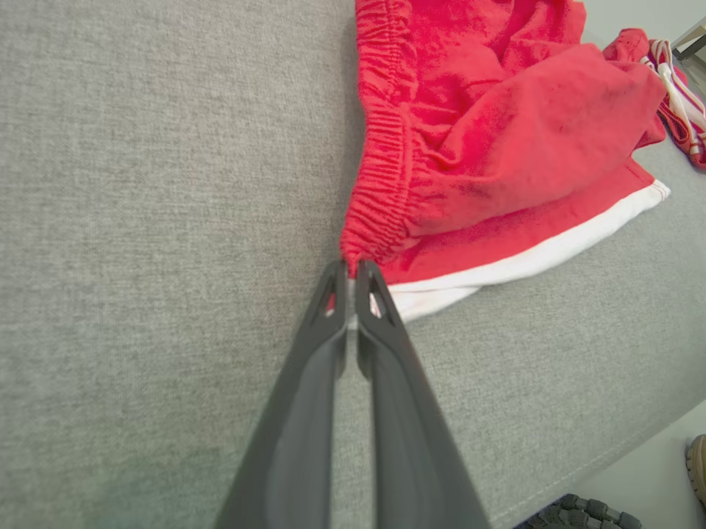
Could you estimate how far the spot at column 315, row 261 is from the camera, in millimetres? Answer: Roughly 132 millimetres.
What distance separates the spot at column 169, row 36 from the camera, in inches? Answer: Somewhere near 5.3 inches.
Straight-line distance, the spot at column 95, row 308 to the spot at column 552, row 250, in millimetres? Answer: approx 206 millimetres
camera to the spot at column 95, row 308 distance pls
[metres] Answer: Looks like 0.096 metres.
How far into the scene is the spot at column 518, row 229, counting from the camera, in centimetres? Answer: Around 18.9 centimetres.
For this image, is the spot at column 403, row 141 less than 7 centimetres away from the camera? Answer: no
